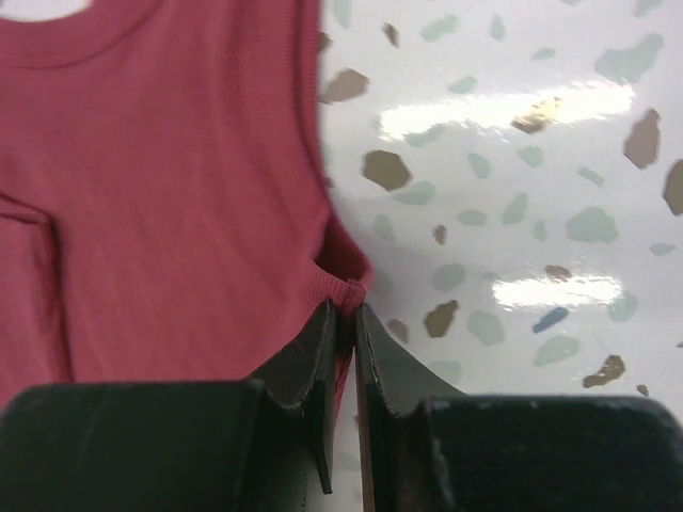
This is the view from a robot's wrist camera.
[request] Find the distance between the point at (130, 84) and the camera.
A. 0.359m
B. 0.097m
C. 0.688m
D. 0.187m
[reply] D.
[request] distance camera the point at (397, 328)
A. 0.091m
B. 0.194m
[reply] B.
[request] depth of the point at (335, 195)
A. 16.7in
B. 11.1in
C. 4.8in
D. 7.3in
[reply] D.
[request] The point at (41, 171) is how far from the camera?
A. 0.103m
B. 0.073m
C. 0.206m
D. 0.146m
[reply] C.
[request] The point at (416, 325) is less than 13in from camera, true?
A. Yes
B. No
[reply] A.
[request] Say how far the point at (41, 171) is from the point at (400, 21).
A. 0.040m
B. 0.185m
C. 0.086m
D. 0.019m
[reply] B.
